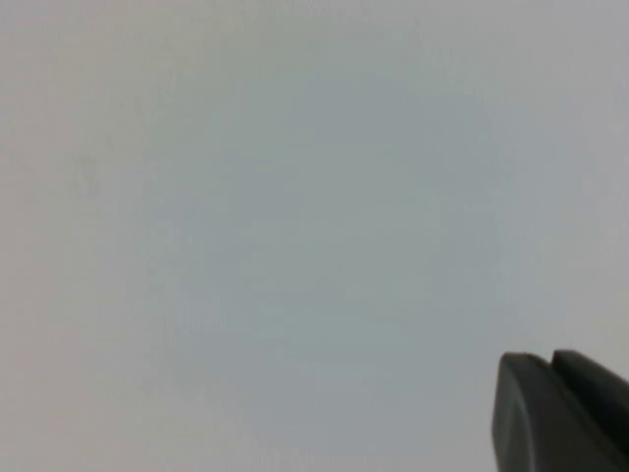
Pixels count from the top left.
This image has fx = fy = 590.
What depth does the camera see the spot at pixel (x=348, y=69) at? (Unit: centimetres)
29.2 centimeters.
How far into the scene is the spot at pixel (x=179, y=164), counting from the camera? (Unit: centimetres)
30.4 centimeters.
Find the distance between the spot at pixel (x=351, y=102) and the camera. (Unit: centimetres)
29.5 centimeters.
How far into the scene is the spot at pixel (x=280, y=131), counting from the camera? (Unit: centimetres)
29.9 centimeters.
